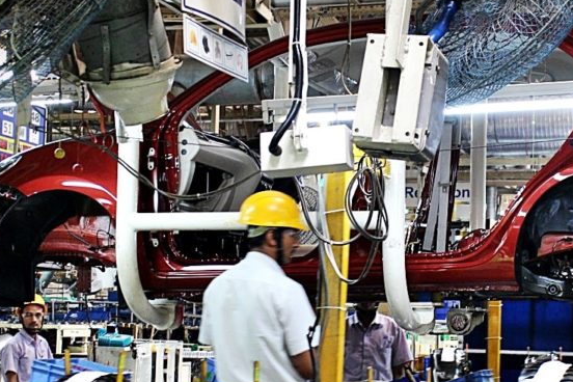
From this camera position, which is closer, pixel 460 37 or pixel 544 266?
pixel 460 37

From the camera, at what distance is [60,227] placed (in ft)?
23.9

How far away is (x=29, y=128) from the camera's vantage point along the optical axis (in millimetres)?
9519

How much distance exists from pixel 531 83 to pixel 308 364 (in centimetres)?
248

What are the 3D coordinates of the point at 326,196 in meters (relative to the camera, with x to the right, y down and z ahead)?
(0.21, 0.03, 5.48)

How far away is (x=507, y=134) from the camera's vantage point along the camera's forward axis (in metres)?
9.45

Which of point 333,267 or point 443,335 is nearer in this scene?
point 333,267

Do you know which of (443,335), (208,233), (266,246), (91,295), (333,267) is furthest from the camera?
(443,335)

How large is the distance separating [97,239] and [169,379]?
4.18 meters

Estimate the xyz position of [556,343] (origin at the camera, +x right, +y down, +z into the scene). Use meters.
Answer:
(2.64, 1.48, 9.96)

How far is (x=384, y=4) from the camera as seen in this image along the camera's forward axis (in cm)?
846

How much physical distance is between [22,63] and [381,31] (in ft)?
7.10

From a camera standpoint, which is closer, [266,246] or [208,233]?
[266,246]

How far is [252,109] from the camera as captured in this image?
1421 centimetres

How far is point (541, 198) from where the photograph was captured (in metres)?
5.60

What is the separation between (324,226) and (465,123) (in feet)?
8.49

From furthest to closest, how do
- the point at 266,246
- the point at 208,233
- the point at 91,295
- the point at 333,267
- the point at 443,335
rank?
the point at 443,335, the point at 91,295, the point at 208,233, the point at 333,267, the point at 266,246

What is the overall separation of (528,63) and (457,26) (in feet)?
1.20

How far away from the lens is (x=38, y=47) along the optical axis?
4.45 meters

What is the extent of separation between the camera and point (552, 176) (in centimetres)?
562

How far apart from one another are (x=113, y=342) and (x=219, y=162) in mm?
4651

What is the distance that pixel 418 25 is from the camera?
15.8ft

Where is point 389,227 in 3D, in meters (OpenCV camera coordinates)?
(0.56, 0.20, 5.59)
